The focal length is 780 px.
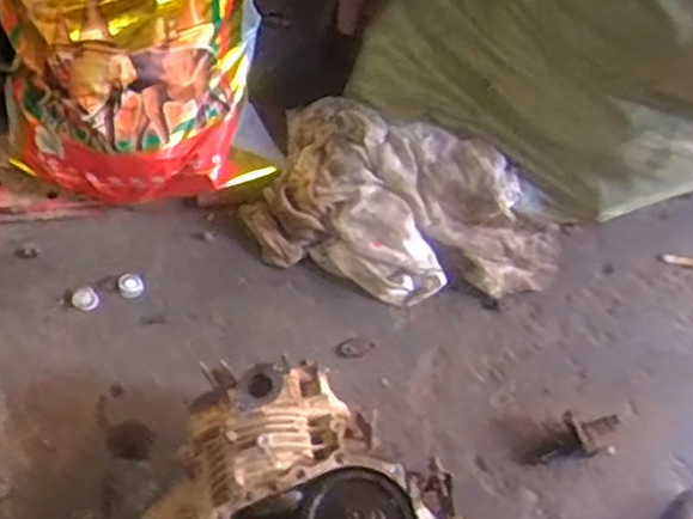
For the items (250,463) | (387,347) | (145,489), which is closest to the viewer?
(250,463)

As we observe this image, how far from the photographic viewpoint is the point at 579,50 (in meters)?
0.804

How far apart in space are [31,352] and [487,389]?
537 millimetres

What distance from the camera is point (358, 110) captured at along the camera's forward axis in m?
0.950

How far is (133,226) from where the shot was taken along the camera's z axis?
0.994m

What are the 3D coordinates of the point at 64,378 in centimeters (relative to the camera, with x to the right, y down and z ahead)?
(-32.8, 13.8, 88.6)

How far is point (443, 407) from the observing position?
0.872 meters

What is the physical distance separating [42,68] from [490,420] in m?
0.634

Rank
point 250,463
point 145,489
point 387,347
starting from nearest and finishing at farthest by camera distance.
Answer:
1. point 250,463
2. point 145,489
3. point 387,347

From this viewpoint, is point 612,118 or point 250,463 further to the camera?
point 612,118

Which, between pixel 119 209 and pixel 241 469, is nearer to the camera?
pixel 241 469

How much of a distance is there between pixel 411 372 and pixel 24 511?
451 millimetres

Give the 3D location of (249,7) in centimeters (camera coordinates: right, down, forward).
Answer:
(-11.4, -29.7, 91.0)

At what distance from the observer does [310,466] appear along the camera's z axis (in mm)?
692

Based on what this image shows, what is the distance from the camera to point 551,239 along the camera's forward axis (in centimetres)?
96.2

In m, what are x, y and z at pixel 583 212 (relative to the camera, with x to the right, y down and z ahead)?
(0.280, -0.056, 0.936)

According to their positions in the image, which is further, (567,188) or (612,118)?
(567,188)

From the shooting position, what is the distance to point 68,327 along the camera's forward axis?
0.927 metres

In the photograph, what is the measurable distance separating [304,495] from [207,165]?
0.429 m

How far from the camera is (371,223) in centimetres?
92.4

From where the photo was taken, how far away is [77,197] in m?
0.996

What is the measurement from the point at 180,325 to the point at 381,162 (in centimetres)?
31.3

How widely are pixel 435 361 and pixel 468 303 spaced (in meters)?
0.082
